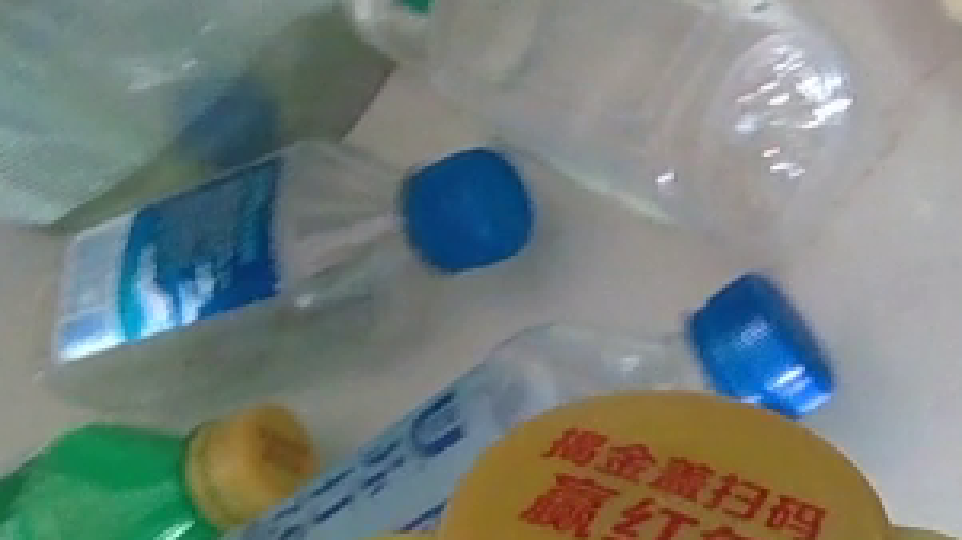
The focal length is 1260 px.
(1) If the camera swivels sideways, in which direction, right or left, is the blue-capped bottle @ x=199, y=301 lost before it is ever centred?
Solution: Right
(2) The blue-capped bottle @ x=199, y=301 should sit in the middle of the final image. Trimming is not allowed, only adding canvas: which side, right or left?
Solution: Left
